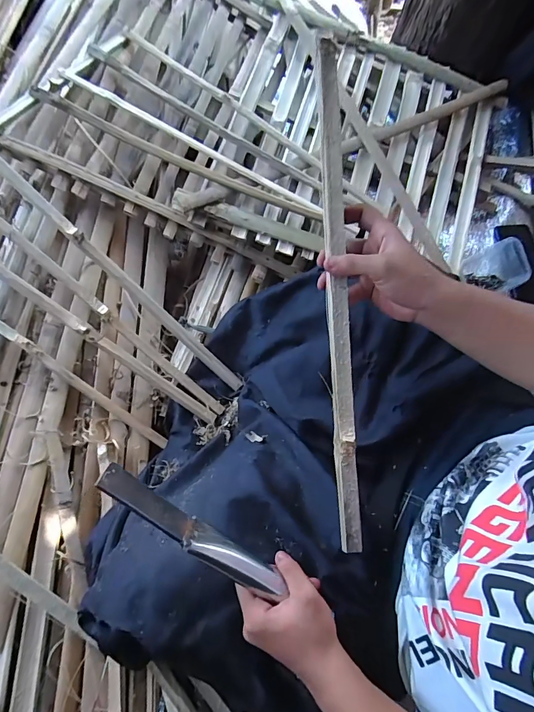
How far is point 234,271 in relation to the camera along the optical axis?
690 millimetres

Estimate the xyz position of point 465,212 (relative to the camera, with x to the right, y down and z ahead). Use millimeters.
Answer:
(376, -259, 771)

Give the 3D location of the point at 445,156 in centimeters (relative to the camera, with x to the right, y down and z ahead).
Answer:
(34.2, -36.9, 79.7)

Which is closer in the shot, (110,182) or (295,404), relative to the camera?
(295,404)

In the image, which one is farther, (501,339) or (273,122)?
(273,122)

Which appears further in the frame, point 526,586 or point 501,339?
point 501,339

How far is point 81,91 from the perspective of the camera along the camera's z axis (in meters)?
0.690

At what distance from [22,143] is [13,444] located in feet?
1.482

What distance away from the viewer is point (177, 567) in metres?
0.386

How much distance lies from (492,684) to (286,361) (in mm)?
403

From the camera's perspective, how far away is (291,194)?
0.680m

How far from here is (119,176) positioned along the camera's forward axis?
26.54 inches

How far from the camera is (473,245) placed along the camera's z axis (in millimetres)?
794

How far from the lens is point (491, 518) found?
1.068ft

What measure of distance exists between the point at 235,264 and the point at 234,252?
1.9 centimetres

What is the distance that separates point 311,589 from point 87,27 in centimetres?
93.8

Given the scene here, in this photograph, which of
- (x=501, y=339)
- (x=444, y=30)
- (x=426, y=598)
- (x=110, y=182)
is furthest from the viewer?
(x=444, y=30)

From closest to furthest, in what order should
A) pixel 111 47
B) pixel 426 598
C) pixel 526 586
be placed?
pixel 526 586
pixel 426 598
pixel 111 47

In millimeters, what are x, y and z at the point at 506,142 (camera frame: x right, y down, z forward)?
(505, -435, 878)

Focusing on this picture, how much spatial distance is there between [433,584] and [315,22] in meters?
0.961

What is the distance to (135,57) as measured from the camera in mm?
739

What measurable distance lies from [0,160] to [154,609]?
643mm

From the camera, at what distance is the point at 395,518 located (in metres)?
0.445
